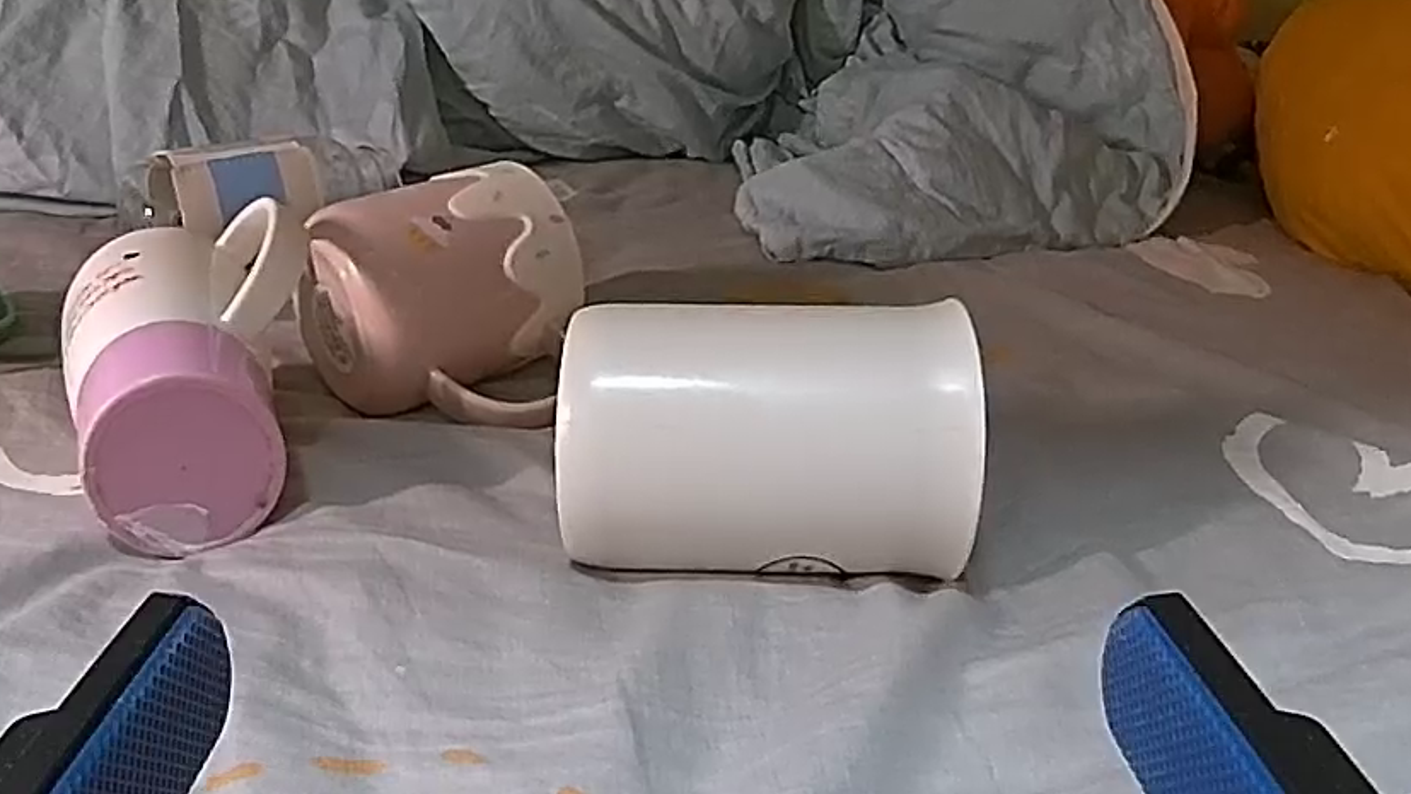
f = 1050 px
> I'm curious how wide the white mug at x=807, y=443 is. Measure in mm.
Something like 72 millimeters.
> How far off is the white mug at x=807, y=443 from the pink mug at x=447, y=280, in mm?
They're about 161 millimeters apart.
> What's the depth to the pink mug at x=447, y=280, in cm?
The depth is 36.9 centimeters.
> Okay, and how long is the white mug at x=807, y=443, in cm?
I'd put the white mug at x=807, y=443 at 11.1 centimeters.
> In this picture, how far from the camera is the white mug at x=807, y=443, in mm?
The camera is 265 millimeters from the white mug at x=807, y=443.
